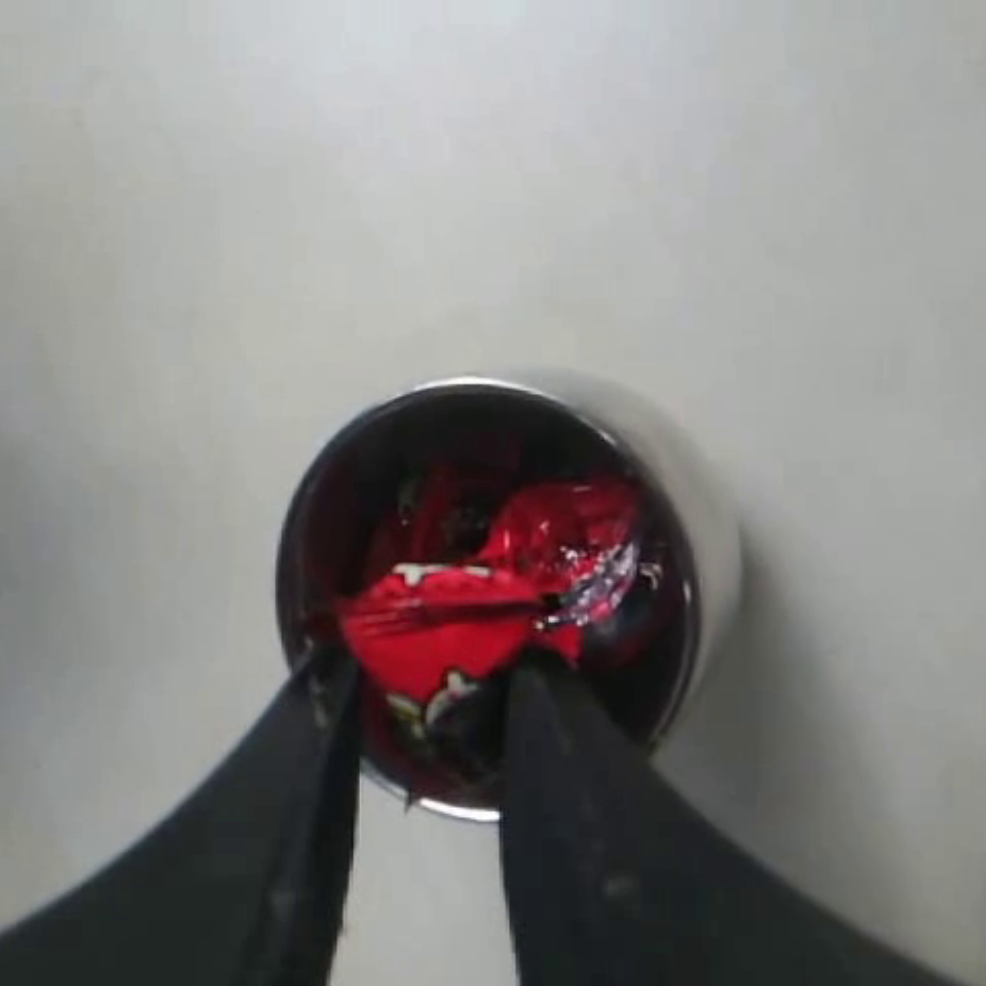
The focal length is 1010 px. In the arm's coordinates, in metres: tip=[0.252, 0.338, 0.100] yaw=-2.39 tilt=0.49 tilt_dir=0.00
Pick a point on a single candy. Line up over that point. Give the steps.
Single candy: at (444, 615)
Going straight down, the gripper lands at: (437, 718)
Error right in the image: about 0.000 m
Error up in the image: about 0.012 m
Image right, in the arm's axes = (cos(yaw), sin(yaw)) = (cos(-2.39), sin(-2.39)) = (-0.731, -0.683)
Image up, in the arm's axes = (-sin(yaw), cos(yaw)) = (0.683, -0.731)
Move = error right * image right + error up * image up = 0.000 * (-0.731, -0.683) + 0.012 * (0.683, -0.731) = (0.008, -0.009) m
Goal = tip + move = (0.252, 0.338) + (0.008, -0.009) = (0.260, 0.329) m
Length of the move = sqrt(0.008^2 + (-0.009)^2) = 0.012 m
Lined up before the move (within 0.02 m)? 0.012 < 0.02, so yes
